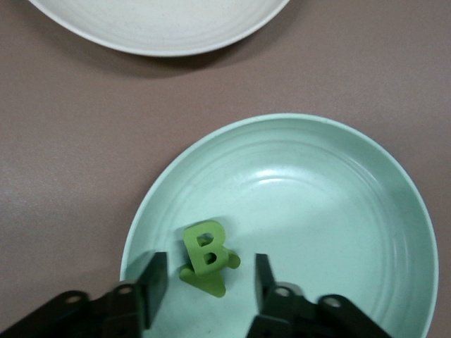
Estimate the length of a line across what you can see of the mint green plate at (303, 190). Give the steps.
Real span ≈ 18.4 cm
Edge pixels: (132, 225), (431, 225)
Apparent span = 431 − 132 = 299 px
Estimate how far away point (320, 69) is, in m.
0.195
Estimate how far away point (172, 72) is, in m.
0.181
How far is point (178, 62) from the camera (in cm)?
18.2
